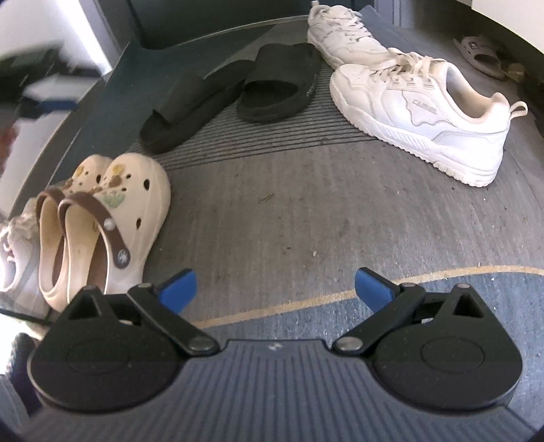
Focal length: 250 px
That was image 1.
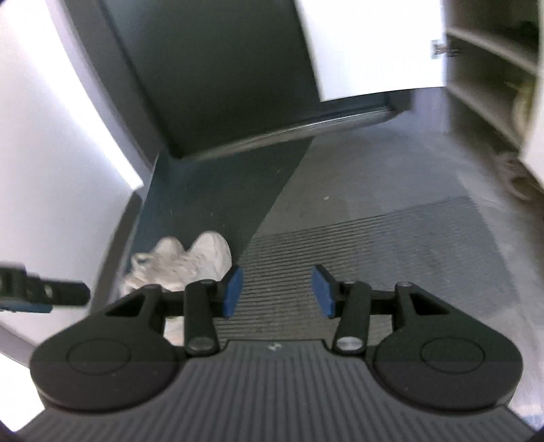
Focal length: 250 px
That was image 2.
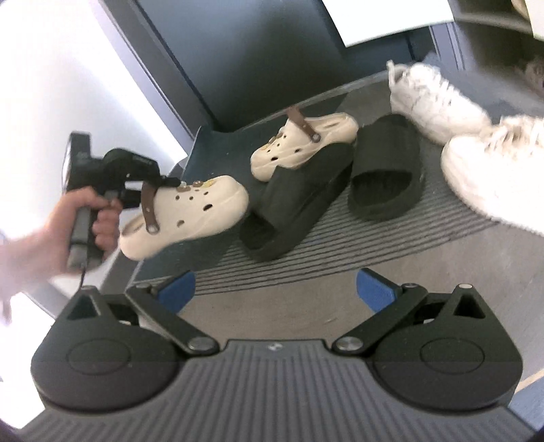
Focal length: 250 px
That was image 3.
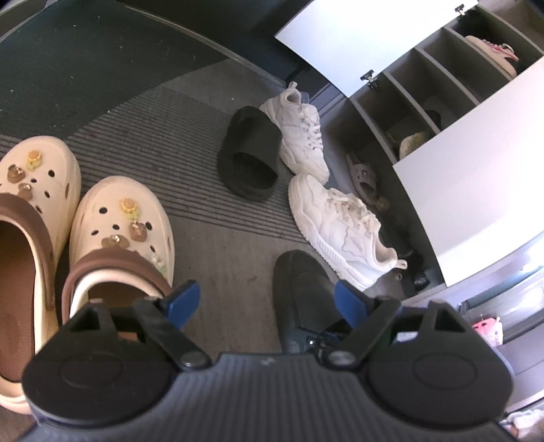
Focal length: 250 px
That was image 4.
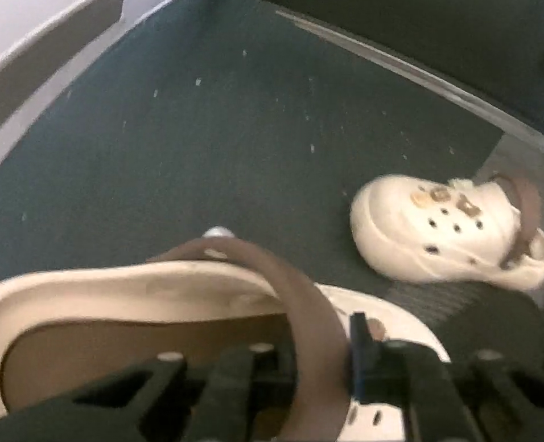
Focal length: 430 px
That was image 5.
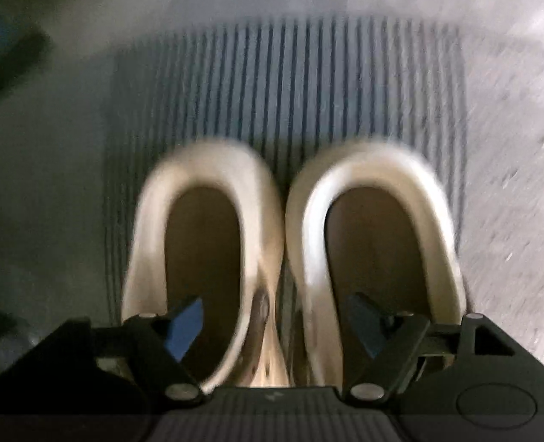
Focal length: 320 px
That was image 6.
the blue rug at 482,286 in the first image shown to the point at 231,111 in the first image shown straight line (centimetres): 45
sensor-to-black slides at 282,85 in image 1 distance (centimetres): 37
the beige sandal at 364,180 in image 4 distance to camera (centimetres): 89
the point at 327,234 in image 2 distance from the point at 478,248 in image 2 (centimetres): 38
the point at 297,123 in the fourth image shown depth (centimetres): 57
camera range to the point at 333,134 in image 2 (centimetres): 86
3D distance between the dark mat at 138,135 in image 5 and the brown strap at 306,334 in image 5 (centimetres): 35
